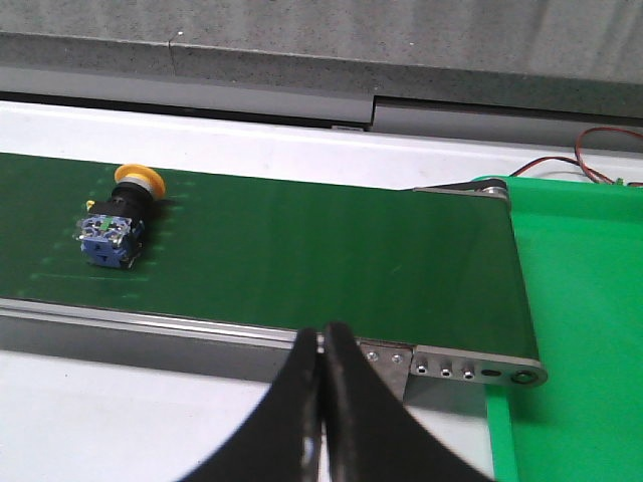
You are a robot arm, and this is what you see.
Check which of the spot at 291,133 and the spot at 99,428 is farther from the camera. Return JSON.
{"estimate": "spot at 291,133"}
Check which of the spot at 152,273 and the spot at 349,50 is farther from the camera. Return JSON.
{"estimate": "spot at 349,50"}
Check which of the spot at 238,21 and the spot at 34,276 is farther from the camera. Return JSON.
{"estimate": "spot at 238,21"}
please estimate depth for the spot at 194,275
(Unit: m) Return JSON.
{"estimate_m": 0.345}
